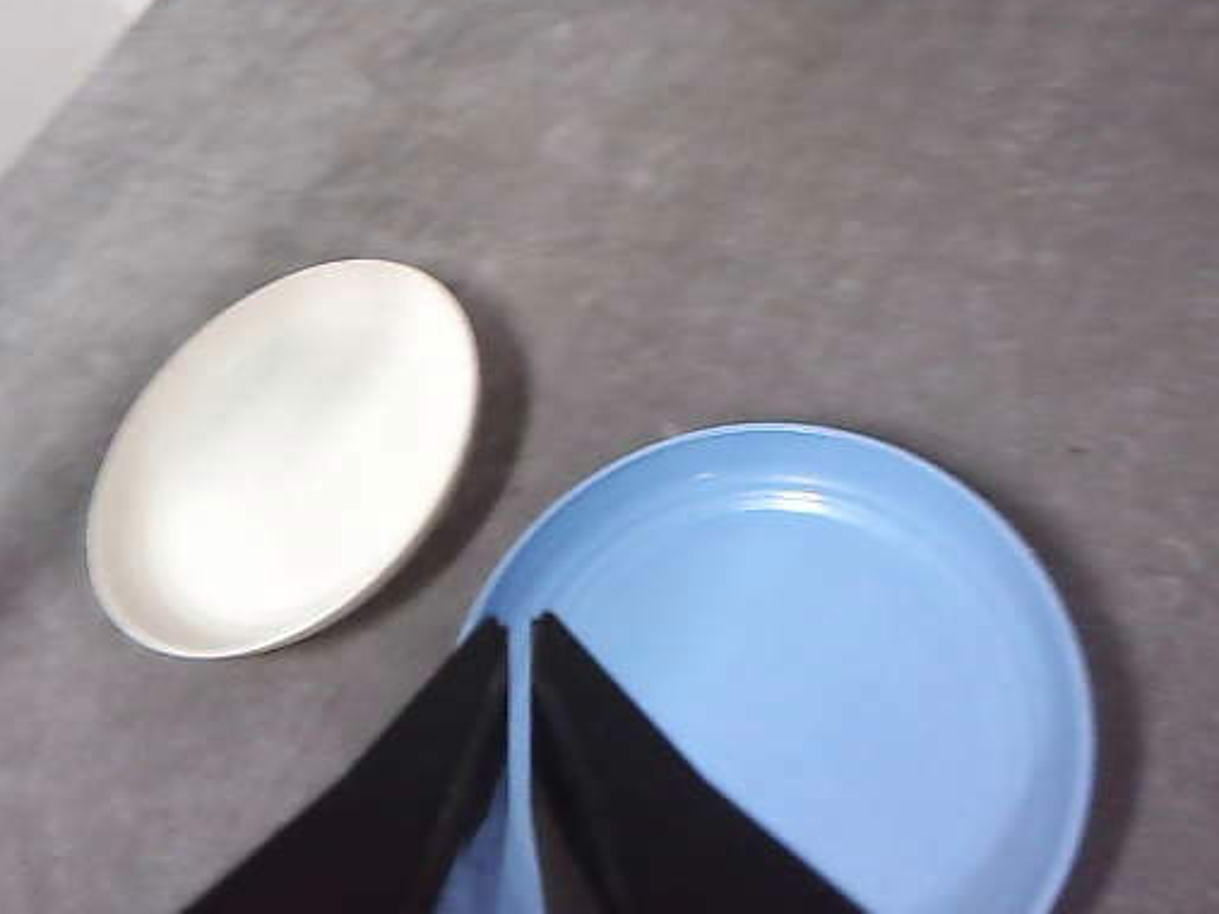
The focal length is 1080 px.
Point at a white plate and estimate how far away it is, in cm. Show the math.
Pixel: (284, 455)
Opposite edges: (141, 644), (430, 277)
Apparent size = √((430 - 141)² + (644 - 277)²) = 467 px
True size ≈ 19.9 cm
Distance = focal length × true size / apparent size = 1080 × 19.9 / 467 = 46.0 cm
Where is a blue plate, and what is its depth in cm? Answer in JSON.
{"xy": [809, 657], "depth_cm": 35.2}
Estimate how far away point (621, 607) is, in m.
0.383
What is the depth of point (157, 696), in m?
0.466
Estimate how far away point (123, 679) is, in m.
0.479
